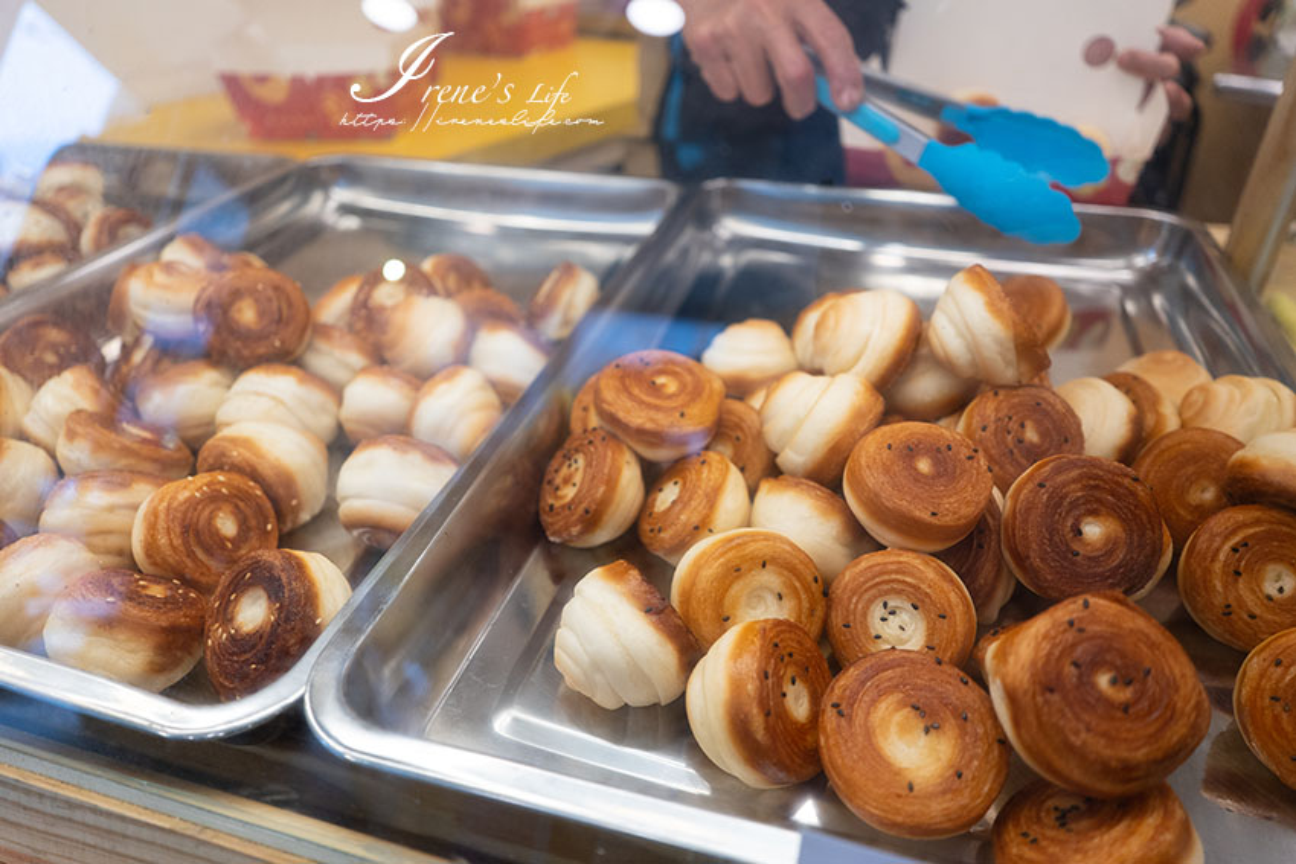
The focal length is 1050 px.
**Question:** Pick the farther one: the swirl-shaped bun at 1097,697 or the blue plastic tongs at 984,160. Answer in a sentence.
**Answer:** Of the swirl-shaped bun at 1097,697 and the blue plastic tongs at 984,160, the more distant from the viewpoint is the blue plastic tongs.

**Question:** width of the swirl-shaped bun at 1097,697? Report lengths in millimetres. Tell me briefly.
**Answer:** The swirl-shaped bun at 1097,697 is roughly 51 mm across.

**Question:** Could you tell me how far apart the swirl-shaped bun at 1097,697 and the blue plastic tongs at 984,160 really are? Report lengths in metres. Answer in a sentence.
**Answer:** In the real scene, the swirl-shaped bun at 1097,697 and the blue plastic tongs at 984,160 are separated by 0.240 m, point to point.

